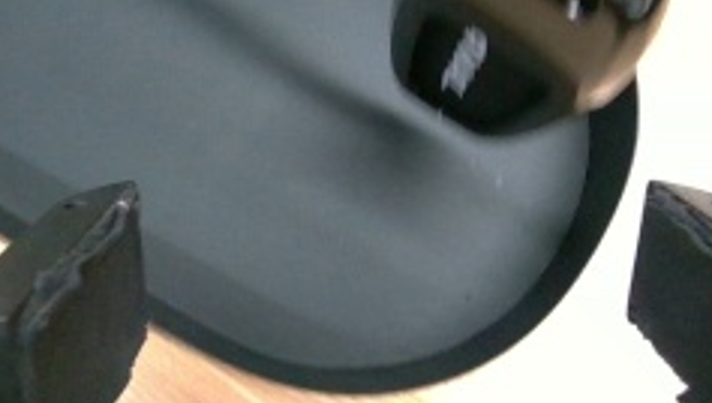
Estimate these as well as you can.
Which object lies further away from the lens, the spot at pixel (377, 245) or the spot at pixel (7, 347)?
spot at pixel (377, 245)
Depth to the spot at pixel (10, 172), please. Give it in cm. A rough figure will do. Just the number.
20
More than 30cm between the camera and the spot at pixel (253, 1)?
no
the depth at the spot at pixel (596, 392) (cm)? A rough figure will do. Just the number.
20
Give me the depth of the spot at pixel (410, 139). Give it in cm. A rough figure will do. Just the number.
20
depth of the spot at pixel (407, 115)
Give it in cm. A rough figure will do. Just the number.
20
